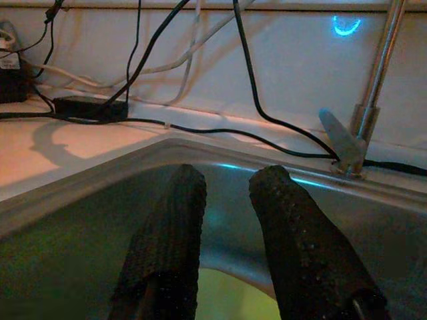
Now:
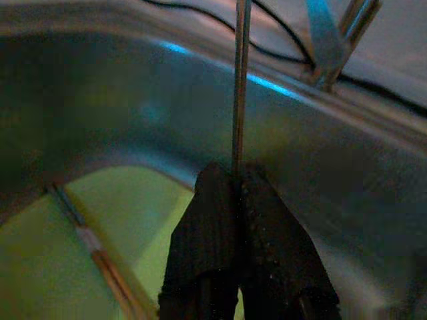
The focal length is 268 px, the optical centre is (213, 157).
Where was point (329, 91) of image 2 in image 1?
[359, 179]
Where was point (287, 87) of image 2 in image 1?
[321, 182]
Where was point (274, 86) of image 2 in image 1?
[310, 182]
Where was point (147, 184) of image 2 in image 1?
[214, 285]
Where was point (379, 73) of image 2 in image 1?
[399, 154]
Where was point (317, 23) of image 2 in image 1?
[332, 131]
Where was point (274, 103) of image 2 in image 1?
[313, 196]
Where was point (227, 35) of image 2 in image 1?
[261, 146]
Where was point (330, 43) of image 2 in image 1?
[347, 144]
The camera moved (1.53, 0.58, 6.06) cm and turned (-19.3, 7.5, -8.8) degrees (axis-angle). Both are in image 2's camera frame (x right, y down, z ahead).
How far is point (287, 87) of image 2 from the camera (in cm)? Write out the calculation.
Match in image 1: (321, 182)
Lens distortion: small
Corrected for the turn = (321, 182) rotated by (19.3, -7.5, 8.8) degrees = (285, 105)
Parallax in y = 105 - 87 = 18 px
Pixels from centre = 105 - 157 = -52 px
Depth = (focal length * move down - pixels from centre * move ahead) / parallax = (268 * 0.58 - (-52) * 6.06) / 18 = (155.44 - (-315.12)) / 18 = 470.56 / 18 = 26.1 cm
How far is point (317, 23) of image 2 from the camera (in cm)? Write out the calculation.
Match in image 1: (332, 131)
Lens distortion: small
Corrected for the turn = (332, 131) rotated by (19.3, -7.5, 8.8) degrees = (309, 55)
Parallax in y = 55 - 23 = 32 px
Pixels from centre = 55 - 157 = -102 px
Depth = (focal length * move down - pixels from centre * move ahead) / parallax = (268 * 0.58 - (-102) * 6.06) / 32 = (155.44 - (-618.12)) / 32 = 773.56 / 32 = 24.2 cm
